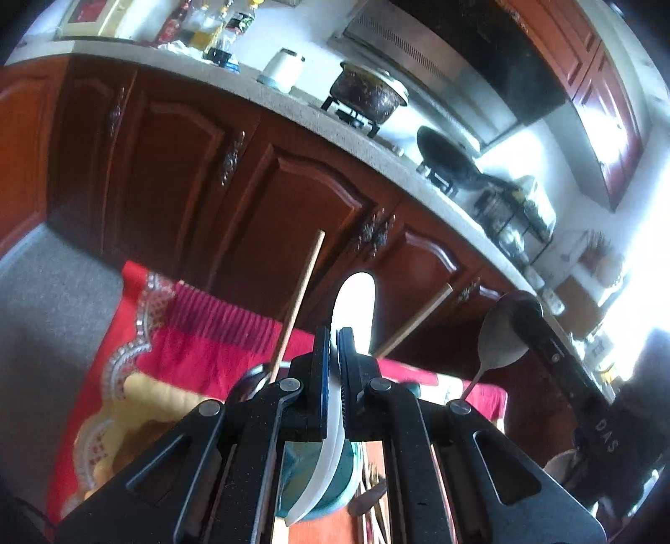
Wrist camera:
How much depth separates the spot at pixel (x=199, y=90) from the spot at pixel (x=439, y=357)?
62.5 centimeters
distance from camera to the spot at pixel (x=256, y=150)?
54.2 centimeters
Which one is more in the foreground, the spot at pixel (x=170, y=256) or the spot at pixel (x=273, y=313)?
the spot at pixel (x=170, y=256)
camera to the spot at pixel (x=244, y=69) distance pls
77.0 centimeters
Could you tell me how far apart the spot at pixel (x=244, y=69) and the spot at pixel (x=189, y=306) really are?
102.9 centimeters
